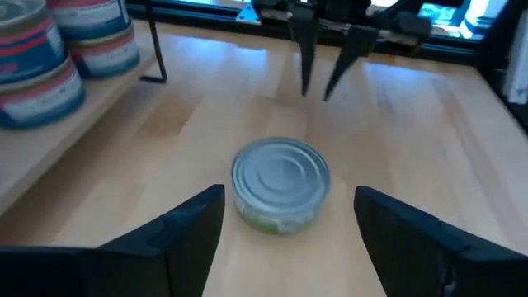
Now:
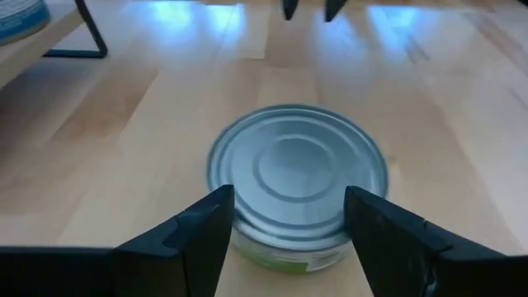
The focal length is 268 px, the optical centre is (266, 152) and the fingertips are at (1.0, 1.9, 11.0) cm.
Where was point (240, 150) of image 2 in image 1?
[250, 161]
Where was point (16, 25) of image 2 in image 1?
[123, 67]
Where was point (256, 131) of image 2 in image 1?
[261, 151]
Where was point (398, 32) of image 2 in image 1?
[377, 86]
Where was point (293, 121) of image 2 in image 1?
[284, 148]
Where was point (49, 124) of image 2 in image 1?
[131, 126]
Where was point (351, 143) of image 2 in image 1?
[316, 166]
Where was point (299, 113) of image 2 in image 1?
[289, 143]
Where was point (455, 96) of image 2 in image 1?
[400, 141]
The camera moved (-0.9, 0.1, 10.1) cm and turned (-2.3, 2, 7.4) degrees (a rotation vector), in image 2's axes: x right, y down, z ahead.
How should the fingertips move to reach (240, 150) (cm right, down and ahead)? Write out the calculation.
In image 1: (250, 161)
Lens distortion: small
Without the rotation = (250, 161) rotated by (2.3, -2, -7.4) degrees = (241, 153)
Parallax in y = 153 − 150 = 3 px, too small to triangulate
Estimated depth ≈ 13.0 cm
Right of the camera = (x − centre x) × depth / focal length = (240 − 266) × 13.0 / 268 = -1.3 cm
Down from the camera = (y − centre y) × depth / focal length = (150 − 152) × 13.0 / 268 = -0.1 cm
From the fingertips = (right, down, depth) − fingertips = (-1.3, -0.1, 13.0) − (1.0, 1.9, 11.0) = (-2.3, -2.0, 2.0) cm
Is that point where the fingertips would close? no
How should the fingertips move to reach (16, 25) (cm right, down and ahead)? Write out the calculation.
In image 1: (123, 67)
Lens distortion: small
Without the rotation = (123, 67) rotated by (2.3, -2, -7.4) degrees = (98, 74)
Parallax in x = 98 − 16 = 82 px
Pixels from centre = 98 − 266 = -168 px
Depth = (focal length × move right − pixels from centre × move ahead) / parallax = (268 × (-0.9) − (-168) × 10.1) / 82 = (-241.2 − (-1696.8)) / 82 = 1455.6 / 82 = 17.8 cm
Right of the camera ≈ -16.8 cm
Down from the camera ≈ -8.5 cm
From the fingertips = (right, down, depth) − fingertips = (-16.8, -8.5, 17.8) − (1.0, 1.9, 11.0) = (-17.8, -10.4, 6.8) cm
Is that point where the fingertips would close? no
